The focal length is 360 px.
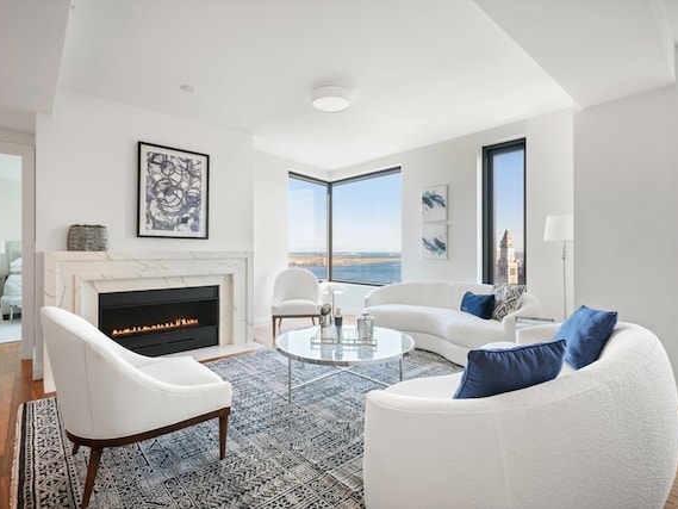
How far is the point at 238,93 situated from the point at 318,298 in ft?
9.19

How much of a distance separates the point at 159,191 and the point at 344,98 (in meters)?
2.17

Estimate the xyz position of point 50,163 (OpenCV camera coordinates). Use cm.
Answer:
(-260, -82, 317)

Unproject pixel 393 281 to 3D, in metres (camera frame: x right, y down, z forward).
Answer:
(0.93, 0.47, 6.13)

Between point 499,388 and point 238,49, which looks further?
point 238,49

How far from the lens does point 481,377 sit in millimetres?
1253

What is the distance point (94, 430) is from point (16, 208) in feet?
24.5

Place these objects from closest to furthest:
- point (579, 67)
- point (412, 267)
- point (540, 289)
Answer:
point (579, 67) < point (540, 289) < point (412, 267)

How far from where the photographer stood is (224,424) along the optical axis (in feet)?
6.44

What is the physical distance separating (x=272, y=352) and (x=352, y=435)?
78.6 inches

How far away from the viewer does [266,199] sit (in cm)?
555

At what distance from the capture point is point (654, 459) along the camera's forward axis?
128cm

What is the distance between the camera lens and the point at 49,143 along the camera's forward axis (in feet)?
10.4

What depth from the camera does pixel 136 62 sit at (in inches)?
111

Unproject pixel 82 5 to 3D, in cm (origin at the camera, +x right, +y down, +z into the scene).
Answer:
(-155, -151, 213)

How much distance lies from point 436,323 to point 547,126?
2516mm

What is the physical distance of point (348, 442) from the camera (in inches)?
85.3

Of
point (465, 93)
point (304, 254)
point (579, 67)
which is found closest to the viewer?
point (579, 67)

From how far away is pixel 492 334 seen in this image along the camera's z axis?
11.0 ft

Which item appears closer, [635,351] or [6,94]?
[635,351]

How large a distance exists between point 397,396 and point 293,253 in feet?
16.6

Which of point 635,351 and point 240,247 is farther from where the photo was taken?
point 240,247

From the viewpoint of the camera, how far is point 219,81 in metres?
3.16
